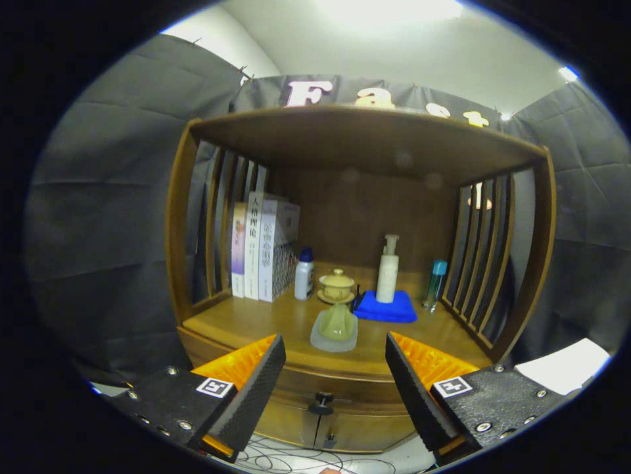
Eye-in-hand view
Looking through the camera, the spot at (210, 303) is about 15.2 in away.
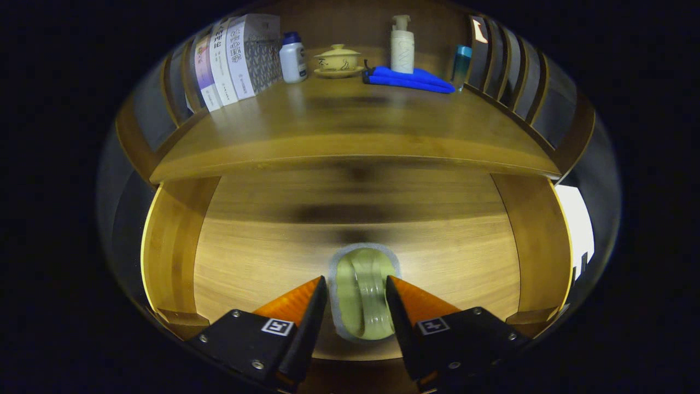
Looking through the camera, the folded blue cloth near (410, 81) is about 7.6 in away.
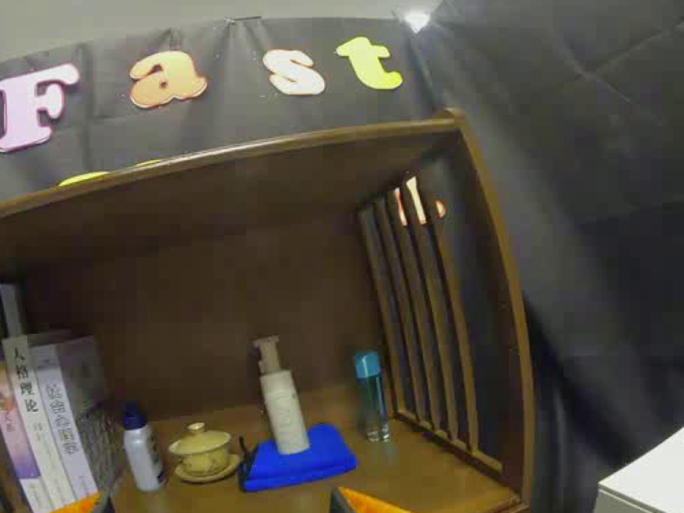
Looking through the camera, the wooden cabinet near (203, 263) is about 25.1 in away.
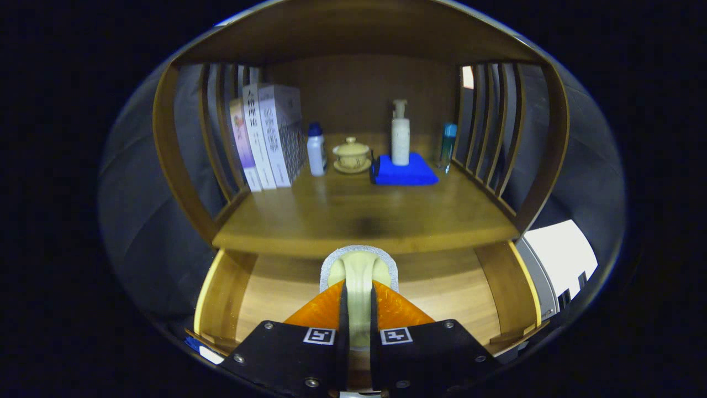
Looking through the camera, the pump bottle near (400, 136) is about 14.7 in away.
